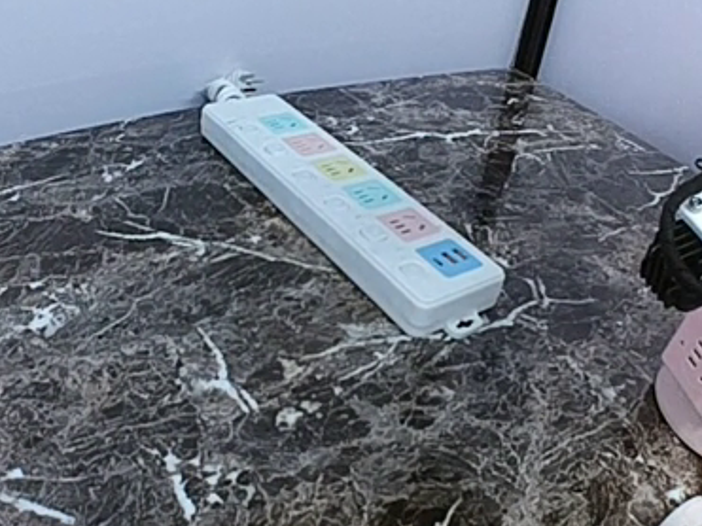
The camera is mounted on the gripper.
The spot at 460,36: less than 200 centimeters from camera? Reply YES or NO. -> YES
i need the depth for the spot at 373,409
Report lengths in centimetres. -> Maybe 34.9 centimeters.
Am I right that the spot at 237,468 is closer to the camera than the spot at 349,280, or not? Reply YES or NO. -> YES
